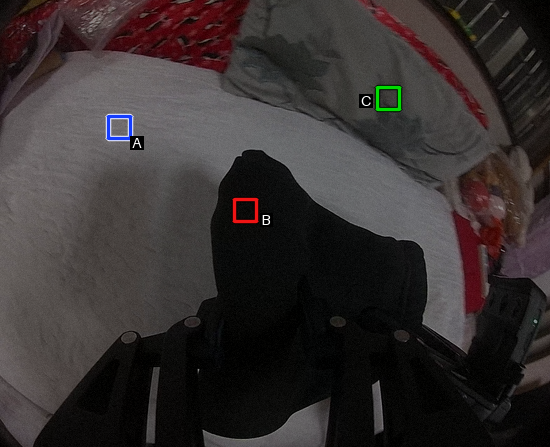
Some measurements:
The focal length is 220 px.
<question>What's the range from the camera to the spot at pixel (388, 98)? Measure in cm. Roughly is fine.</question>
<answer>31</answer>
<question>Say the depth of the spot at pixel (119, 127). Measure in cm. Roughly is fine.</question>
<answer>21</answer>
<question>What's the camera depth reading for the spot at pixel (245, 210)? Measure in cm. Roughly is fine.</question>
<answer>10</answer>
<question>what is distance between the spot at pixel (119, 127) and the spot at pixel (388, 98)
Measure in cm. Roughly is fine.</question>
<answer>43</answer>
